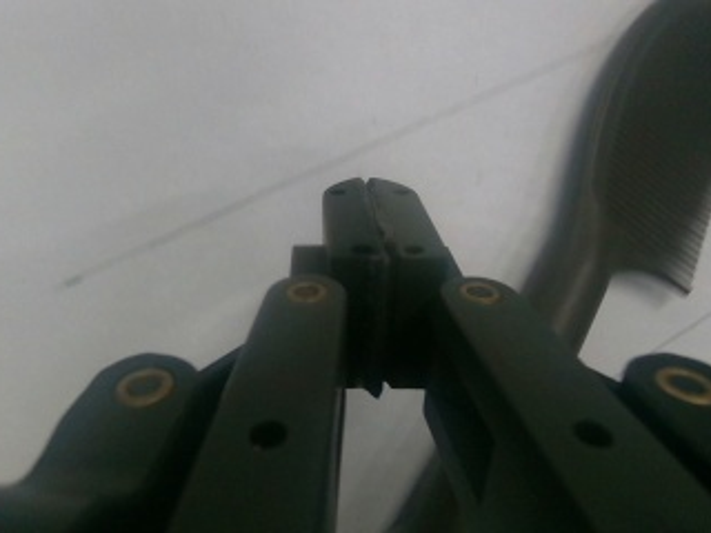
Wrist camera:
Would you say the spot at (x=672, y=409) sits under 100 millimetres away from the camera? yes
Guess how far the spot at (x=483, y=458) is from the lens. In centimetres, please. roughly 6.7 centimetres
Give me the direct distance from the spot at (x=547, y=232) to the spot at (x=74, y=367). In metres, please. roughly 0.138 metres
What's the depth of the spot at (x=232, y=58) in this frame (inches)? roughly 5.5 inches
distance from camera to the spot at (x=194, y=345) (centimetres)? roughly 12.4 centimetres
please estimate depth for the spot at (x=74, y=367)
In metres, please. roughly 0.118 metres
